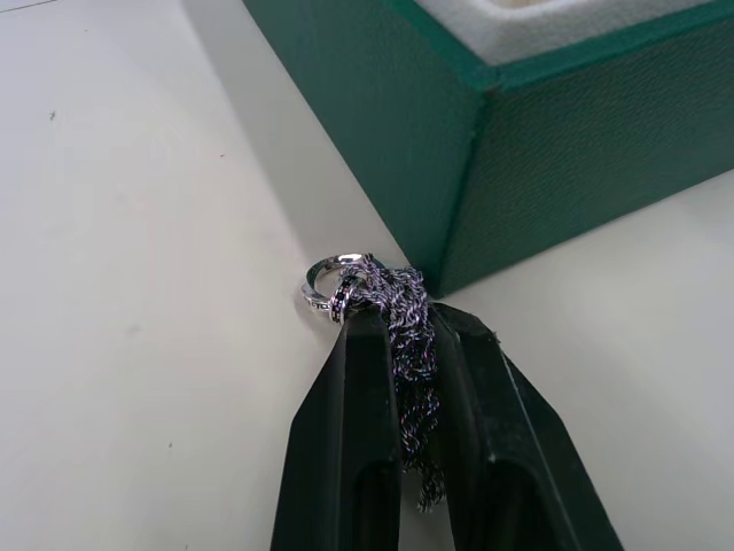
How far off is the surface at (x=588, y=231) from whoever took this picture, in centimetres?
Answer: about 11.6 centimeters
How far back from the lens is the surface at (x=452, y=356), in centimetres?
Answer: about 7.3 centimeters
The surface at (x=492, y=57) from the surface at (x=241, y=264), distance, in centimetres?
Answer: about 7.5 centimeters
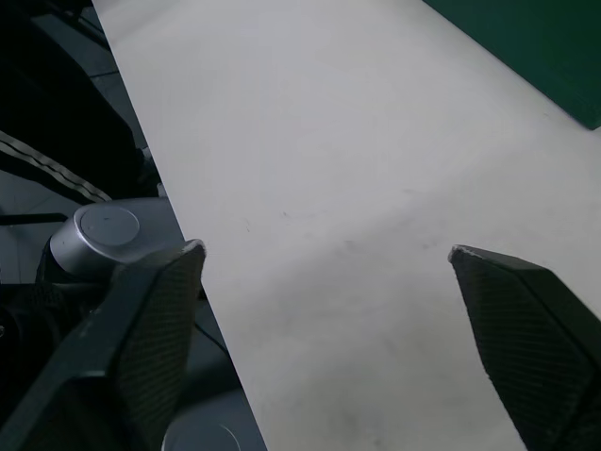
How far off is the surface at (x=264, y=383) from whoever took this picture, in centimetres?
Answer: about 15.0 centimeters
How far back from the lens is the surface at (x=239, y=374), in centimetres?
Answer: about 15.5 centimeters
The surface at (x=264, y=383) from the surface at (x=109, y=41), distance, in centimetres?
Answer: about 27.6 centimeters
